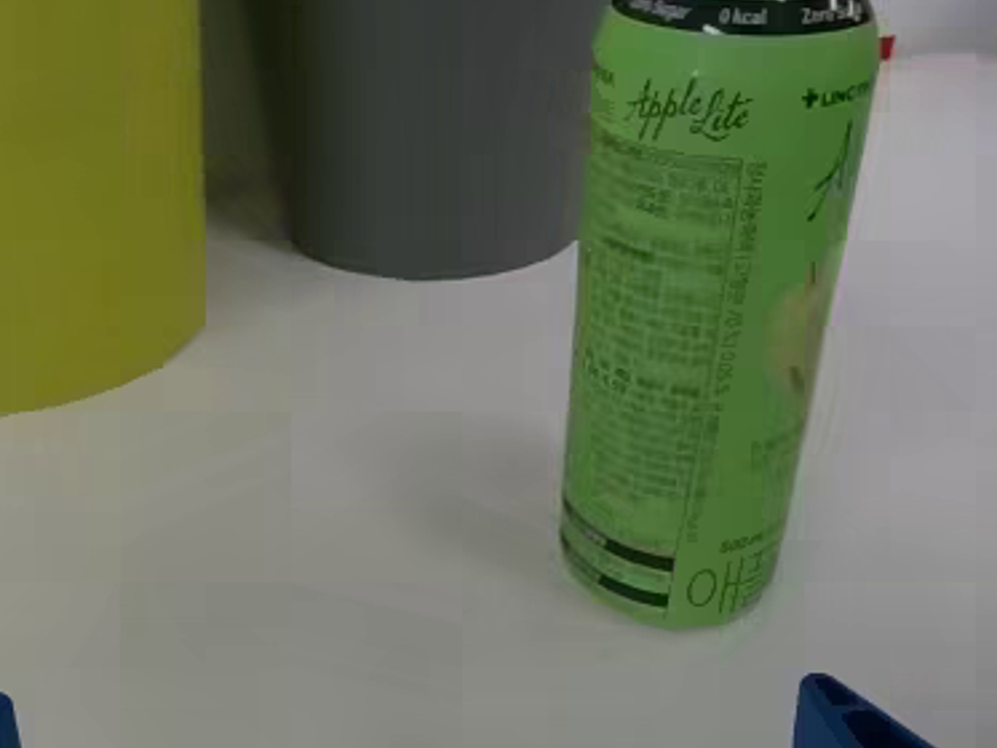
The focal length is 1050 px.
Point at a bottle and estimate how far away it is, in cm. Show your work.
Location: (715, 268)
Edge pixels: (587, 171), (850, 214)
Span in the image = √((850 − 587)² + (214 − 171)²) = 266 px
Real span ≈ 6.1 cm
Distance = focal length × real span ÷ span in the image = 1050 × 6.1 ÷ 266 = 24.1 cm
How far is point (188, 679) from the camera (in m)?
0.27
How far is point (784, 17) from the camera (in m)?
0.21
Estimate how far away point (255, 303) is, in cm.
48.1
